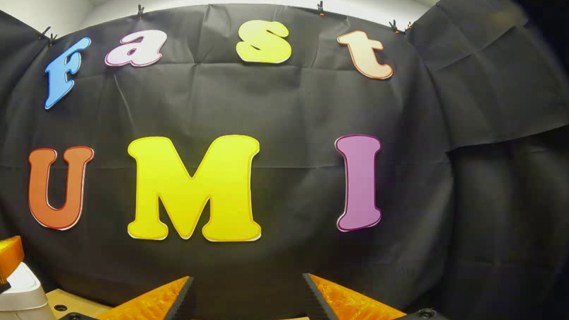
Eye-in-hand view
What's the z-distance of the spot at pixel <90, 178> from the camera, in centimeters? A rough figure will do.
45 centimeters
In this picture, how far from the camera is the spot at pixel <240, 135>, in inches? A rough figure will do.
23 inches
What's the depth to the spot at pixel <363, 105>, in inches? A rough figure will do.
28 inches
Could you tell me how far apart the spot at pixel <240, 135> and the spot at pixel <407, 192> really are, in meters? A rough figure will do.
0.56 meters
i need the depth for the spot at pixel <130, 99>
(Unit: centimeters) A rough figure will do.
54 centimeters
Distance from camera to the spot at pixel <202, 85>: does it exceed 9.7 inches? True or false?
true
